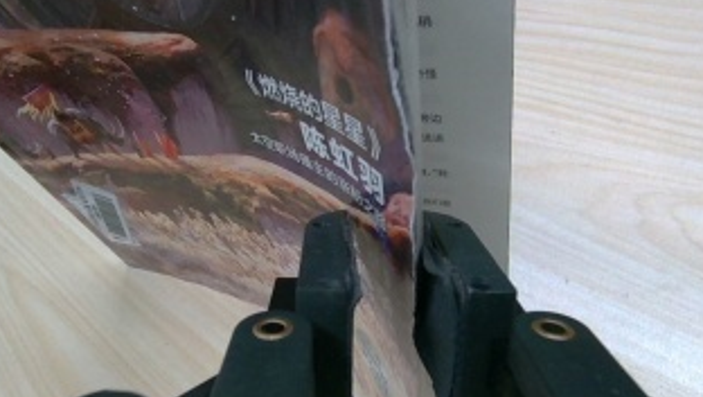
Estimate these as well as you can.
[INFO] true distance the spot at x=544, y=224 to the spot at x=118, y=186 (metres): 0.172
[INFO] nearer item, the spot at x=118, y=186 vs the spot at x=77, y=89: spot at x=77, y=89
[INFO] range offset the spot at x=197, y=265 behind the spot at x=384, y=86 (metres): 0.139
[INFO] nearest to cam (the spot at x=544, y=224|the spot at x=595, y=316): spot at x=595, y=316
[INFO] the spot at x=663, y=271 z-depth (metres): 0.182
